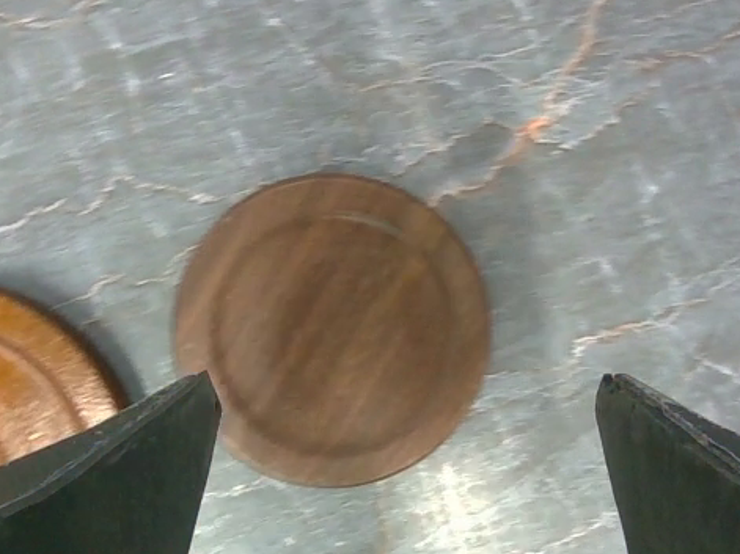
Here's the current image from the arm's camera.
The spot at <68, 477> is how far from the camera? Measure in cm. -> Roughly 9.0 cm
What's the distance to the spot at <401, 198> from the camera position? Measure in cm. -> Roughly 19.5 cm
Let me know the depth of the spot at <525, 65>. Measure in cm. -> Roughly 20.0 cm
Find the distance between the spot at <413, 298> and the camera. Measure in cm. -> Roughly 19.6 cm
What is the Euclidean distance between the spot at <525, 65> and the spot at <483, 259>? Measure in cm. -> Roughly 5.8 cm
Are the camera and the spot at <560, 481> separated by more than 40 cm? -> No
